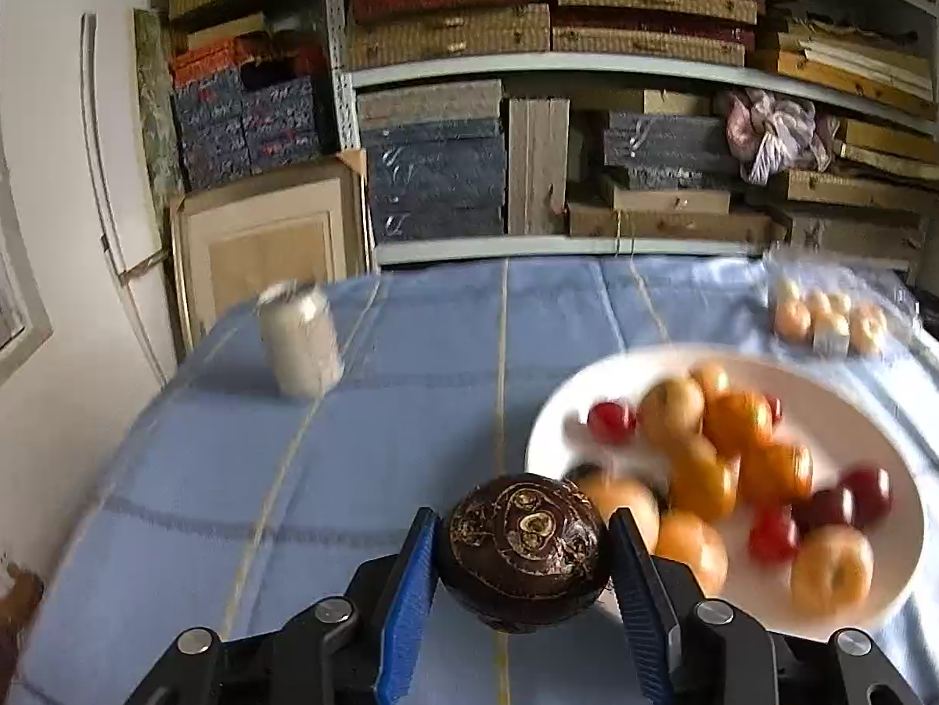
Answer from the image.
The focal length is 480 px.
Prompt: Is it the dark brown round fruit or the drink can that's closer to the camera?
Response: the dark brown round fruit

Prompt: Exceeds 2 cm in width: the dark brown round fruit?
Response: yep

